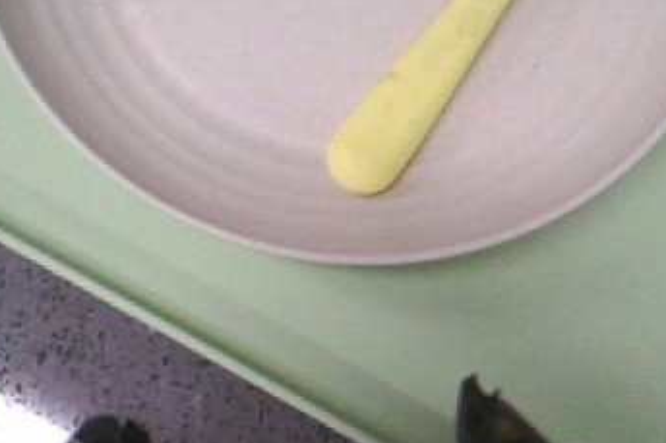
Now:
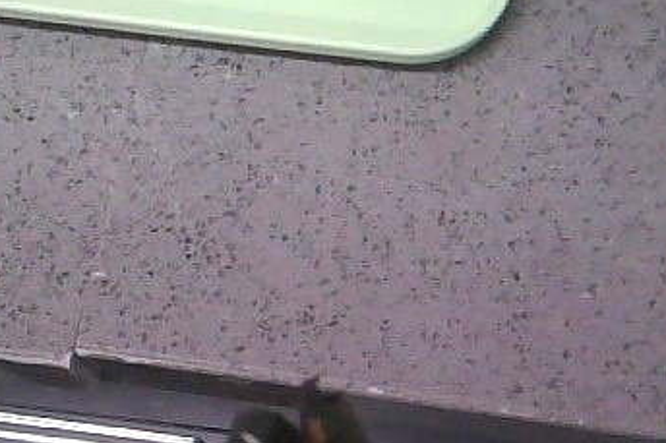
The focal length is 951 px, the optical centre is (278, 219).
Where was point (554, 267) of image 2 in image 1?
out of view
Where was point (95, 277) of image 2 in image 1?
out of view
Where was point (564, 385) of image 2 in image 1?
out of view
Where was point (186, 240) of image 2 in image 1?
out of view
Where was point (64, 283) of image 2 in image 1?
out of view
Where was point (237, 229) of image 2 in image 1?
out of view
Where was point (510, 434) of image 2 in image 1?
out of view
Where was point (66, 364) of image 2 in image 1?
out of view
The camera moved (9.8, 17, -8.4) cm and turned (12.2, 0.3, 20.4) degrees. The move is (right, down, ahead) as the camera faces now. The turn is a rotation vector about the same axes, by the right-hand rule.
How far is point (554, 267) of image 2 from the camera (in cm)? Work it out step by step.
Match in image 1: out of view, so can't triangulate
Estimated depth ≈ 30.3 cm
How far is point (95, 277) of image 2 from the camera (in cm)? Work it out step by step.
Match in image 1: out of view, so can't triangulate
Estimated depth ≈ 30.9 cm
